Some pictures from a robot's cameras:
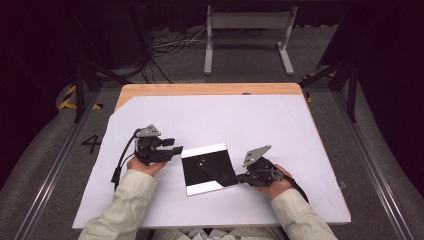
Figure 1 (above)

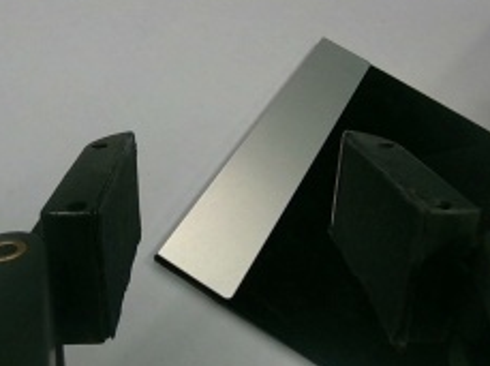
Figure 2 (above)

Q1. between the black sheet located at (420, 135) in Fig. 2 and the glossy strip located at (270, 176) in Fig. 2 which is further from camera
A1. The black sheet

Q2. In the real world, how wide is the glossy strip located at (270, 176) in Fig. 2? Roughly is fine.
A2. 3 cm

